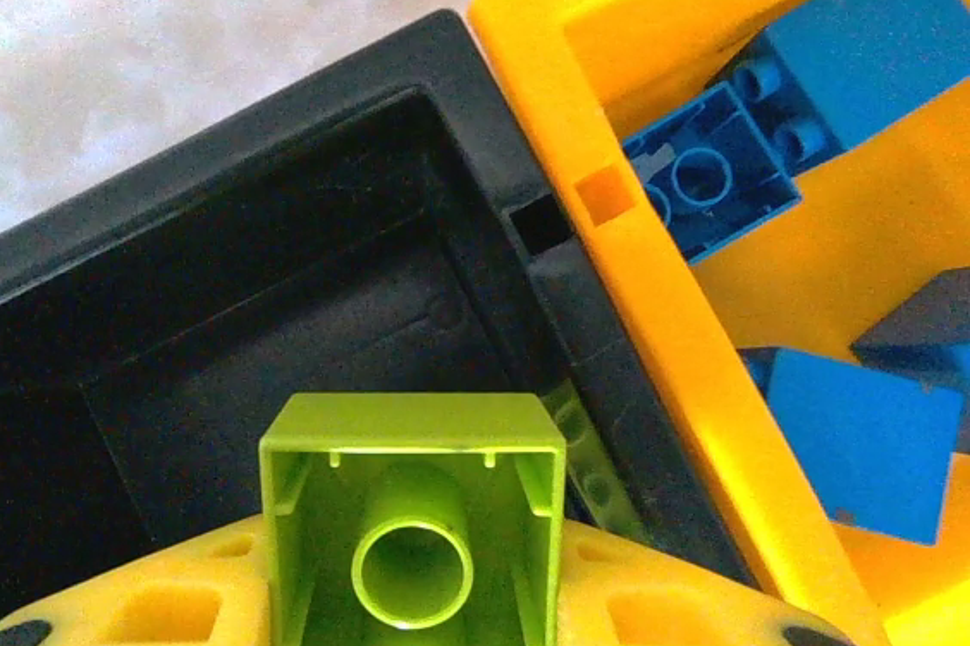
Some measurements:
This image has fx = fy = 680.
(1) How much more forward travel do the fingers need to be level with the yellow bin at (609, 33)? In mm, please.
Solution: 46
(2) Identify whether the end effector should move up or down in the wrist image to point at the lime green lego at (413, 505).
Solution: up
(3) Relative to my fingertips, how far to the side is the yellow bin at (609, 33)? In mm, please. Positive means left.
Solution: -31
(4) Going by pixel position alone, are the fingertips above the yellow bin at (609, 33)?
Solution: no
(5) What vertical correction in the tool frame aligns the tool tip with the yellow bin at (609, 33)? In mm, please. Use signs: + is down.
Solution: -64
